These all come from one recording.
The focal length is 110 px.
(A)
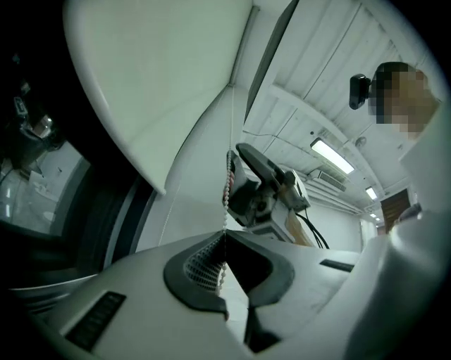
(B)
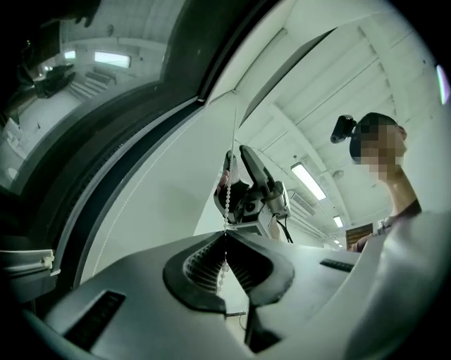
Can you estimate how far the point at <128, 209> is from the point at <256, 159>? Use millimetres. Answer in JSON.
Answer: {"answer_mm": 327}
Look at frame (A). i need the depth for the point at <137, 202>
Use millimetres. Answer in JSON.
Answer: {"answer_mm": 242}
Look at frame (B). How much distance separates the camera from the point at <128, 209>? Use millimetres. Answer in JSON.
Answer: {"answer_mm": 209}
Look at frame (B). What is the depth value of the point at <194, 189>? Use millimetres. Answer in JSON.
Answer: {"answer_mm": 330}
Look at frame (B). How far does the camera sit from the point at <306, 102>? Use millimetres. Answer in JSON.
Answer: {"answer_mm": 988}
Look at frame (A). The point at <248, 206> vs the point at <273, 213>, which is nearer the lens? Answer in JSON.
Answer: {"answer": "point at <273, 213>"}
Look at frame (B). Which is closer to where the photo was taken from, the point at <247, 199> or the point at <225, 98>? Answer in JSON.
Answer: {"answer": "point at <247, 199>"}
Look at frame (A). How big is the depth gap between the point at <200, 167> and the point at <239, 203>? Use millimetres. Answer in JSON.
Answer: {"answer_mm": 202}
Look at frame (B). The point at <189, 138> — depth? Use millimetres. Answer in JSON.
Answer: {"answer_mm": 402}
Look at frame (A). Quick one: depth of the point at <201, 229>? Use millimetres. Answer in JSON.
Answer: {"answer_mm": 290}
